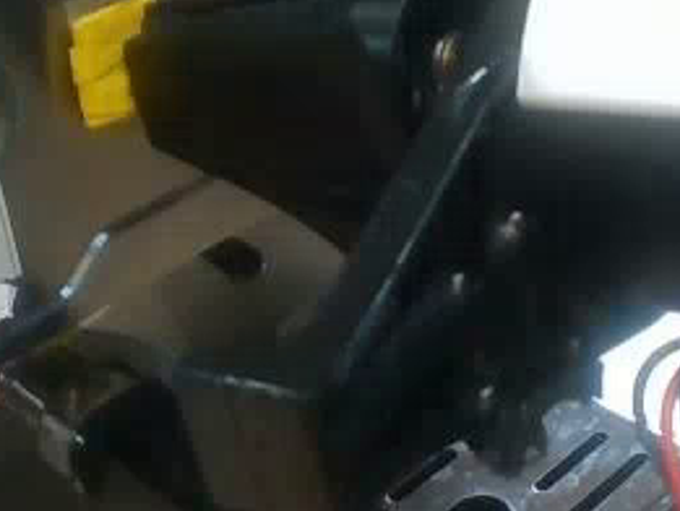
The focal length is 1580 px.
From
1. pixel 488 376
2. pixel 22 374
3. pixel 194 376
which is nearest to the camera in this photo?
pixel 194 376

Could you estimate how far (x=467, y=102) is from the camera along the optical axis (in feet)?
0.655

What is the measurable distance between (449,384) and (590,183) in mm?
32

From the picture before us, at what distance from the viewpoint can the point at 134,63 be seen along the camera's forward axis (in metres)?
0.264

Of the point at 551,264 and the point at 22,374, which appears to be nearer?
the point at 551,264

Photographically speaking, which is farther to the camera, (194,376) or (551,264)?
(551,264)

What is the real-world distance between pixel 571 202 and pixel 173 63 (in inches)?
3.10

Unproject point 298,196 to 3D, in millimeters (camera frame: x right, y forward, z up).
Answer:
(-6, 245, 9)

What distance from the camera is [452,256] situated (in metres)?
0.197

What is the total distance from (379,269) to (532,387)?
43mm

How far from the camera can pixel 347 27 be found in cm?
21.9

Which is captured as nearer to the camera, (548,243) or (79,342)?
(548,243)

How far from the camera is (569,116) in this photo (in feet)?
0.649

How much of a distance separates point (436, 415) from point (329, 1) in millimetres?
64

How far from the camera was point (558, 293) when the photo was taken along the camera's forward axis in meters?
0.216

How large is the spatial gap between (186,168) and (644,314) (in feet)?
0.332

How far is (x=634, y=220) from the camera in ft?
0.673

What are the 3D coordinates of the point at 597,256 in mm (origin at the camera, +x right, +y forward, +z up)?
(35, 213, 0)

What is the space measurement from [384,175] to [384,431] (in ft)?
0.160

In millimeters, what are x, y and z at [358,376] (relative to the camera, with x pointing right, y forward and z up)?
(2, 183, -14)

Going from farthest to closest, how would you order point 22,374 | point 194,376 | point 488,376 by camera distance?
point 22,374, point 488,376, point 194,376

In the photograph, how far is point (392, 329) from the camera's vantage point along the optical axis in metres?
0.187

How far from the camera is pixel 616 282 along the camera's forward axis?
0.709 ft
